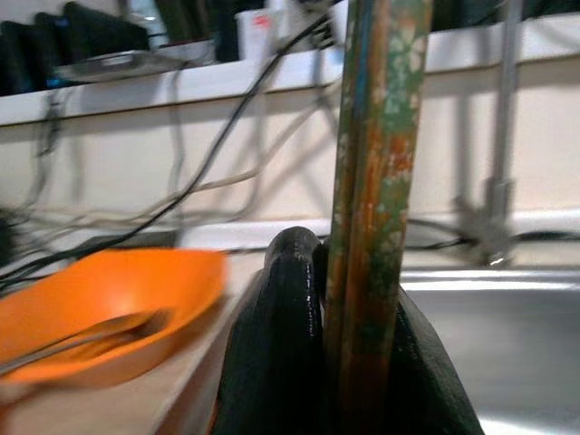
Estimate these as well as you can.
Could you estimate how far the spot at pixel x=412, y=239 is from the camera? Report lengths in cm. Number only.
43.1

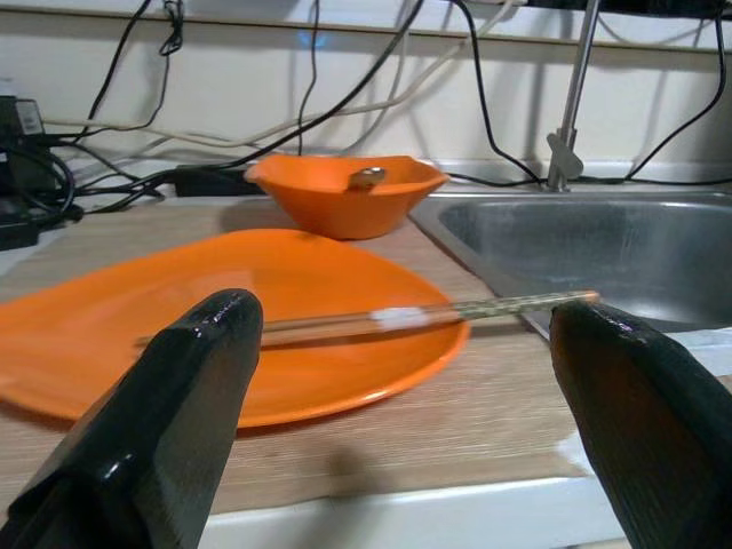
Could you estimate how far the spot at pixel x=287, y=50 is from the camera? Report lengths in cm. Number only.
58.3

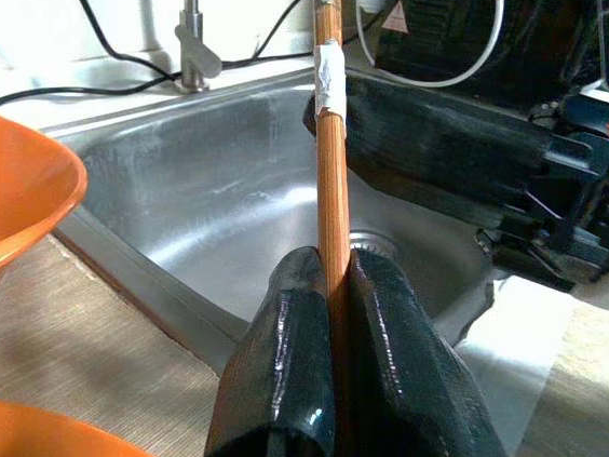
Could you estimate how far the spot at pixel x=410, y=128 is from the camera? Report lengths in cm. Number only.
12.2

